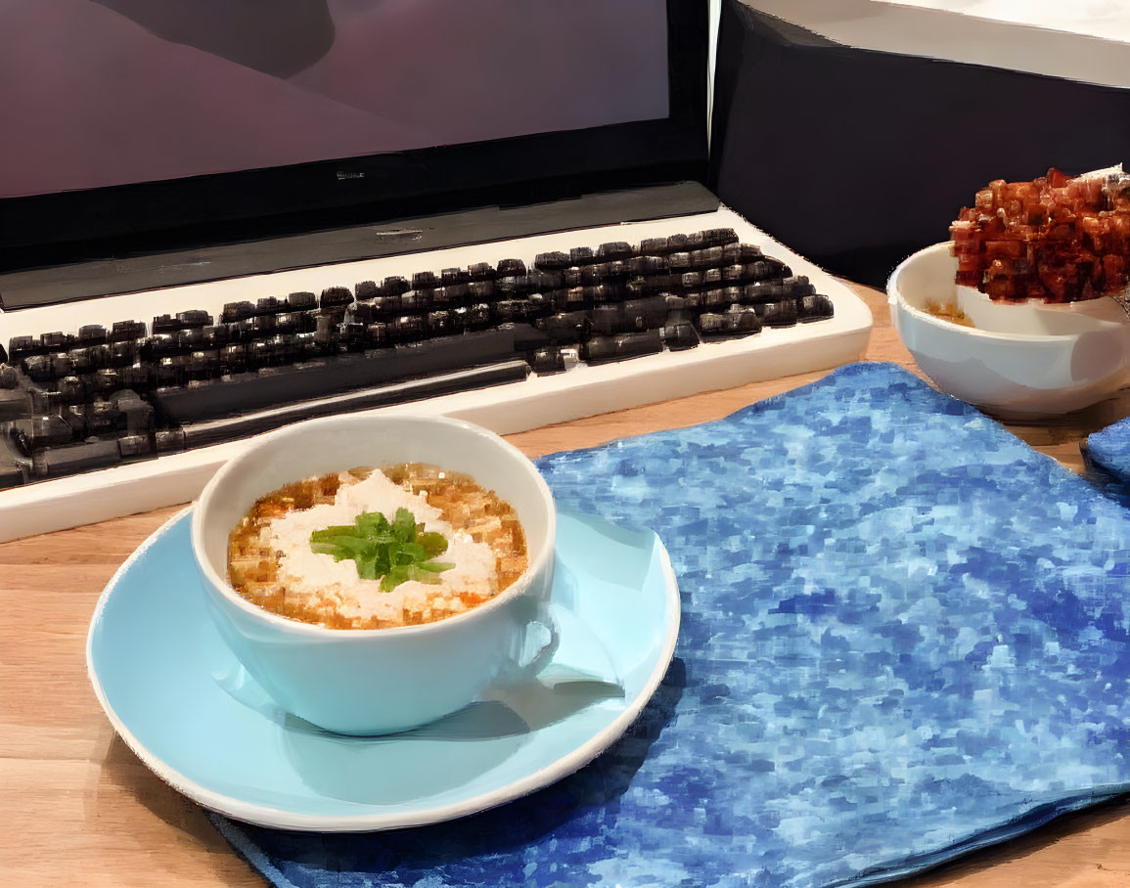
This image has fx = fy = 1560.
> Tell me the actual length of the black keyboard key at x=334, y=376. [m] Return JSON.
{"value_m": 0.126}
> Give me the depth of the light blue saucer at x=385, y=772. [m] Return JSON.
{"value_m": 0.388}
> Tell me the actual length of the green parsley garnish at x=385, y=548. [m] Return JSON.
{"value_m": 0.038}
